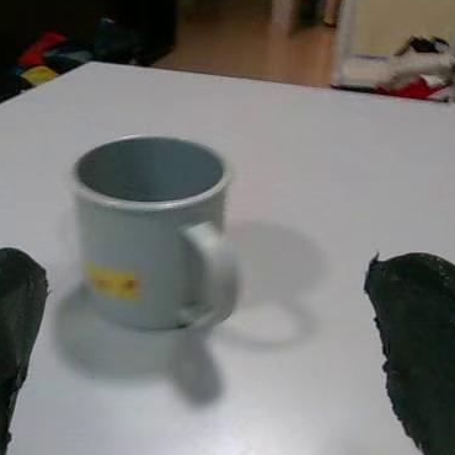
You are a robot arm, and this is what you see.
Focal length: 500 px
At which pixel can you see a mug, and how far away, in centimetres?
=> column 149, row 229, 22 cm
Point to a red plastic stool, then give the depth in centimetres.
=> not visible
